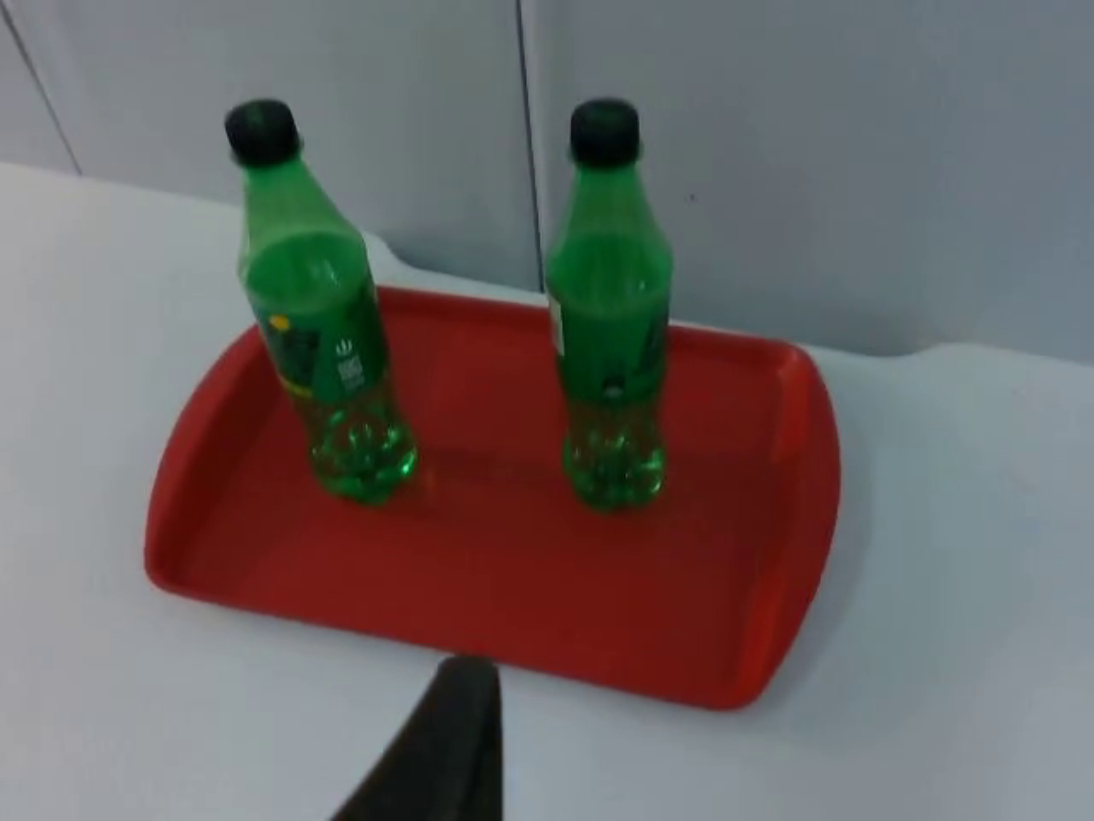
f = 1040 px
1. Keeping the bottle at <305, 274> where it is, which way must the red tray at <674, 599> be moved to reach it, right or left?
Left.
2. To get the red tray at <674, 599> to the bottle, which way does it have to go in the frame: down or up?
Up.
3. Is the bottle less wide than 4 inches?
Yep.
